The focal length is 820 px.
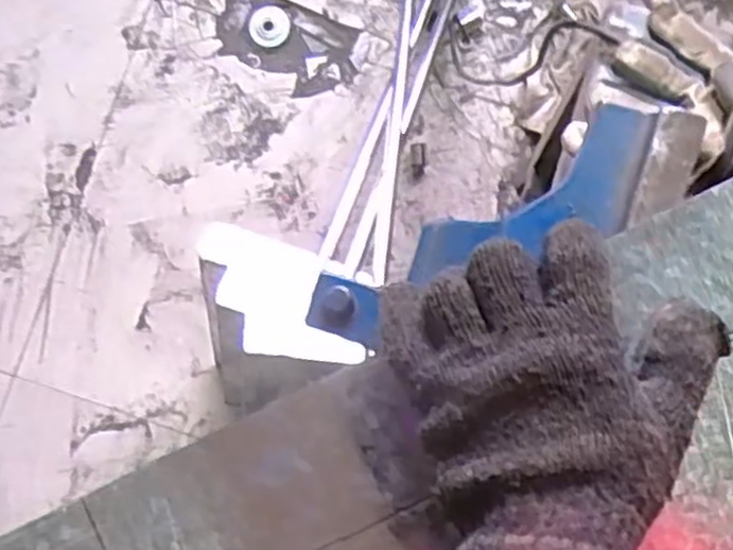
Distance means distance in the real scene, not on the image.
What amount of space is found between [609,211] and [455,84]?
82.6 centimetres

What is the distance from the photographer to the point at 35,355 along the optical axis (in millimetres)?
1157

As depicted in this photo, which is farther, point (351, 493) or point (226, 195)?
point (226, 195)

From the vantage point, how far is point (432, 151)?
118.6 cm

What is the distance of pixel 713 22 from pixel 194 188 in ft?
2.615

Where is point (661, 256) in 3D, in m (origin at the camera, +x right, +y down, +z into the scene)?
(0.138, -0.009, 0.377)

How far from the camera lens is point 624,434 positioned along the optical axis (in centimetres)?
32.3

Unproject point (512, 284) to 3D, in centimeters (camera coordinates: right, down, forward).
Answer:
(6.2, 0.4, 34.3)

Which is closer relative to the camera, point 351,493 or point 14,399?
point 351,493

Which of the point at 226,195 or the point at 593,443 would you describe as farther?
the point at 226,195

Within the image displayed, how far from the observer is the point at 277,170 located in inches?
46.80

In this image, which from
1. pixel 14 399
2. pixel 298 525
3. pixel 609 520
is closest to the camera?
pixel 609 520

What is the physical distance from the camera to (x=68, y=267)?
1.170 m

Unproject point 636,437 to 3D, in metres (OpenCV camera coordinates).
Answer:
(0.108, 0.065, 0.323)

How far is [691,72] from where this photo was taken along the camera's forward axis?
0.623 metres

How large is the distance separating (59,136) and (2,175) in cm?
9.5

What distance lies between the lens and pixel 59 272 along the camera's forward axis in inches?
45.91

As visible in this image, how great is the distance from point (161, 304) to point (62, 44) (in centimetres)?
39.6

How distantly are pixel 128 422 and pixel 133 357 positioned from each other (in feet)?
0.302

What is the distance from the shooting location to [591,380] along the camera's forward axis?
329 millimetres

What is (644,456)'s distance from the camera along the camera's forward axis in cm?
32.5

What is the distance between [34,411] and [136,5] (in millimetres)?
587

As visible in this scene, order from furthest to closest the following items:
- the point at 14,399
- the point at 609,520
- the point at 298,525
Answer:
the point at 14,399, the point at 298,525, the point at 609,520
